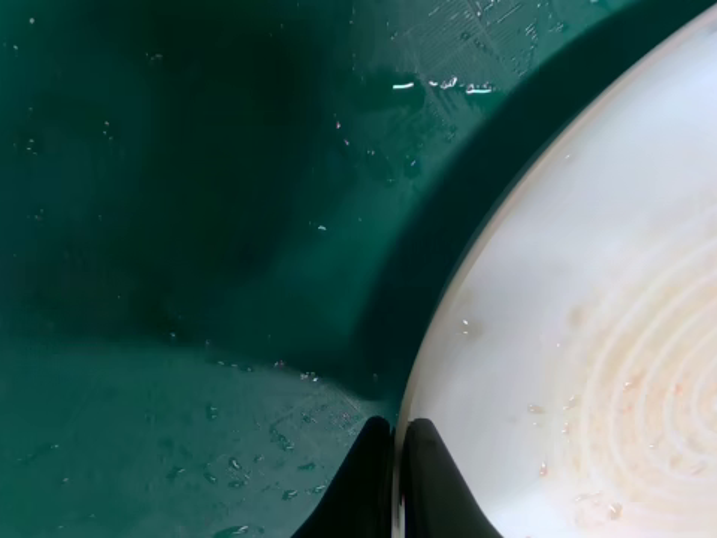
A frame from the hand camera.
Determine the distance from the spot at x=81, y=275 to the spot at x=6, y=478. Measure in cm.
5.0
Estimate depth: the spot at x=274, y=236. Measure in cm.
8.9
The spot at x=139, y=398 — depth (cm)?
10.0
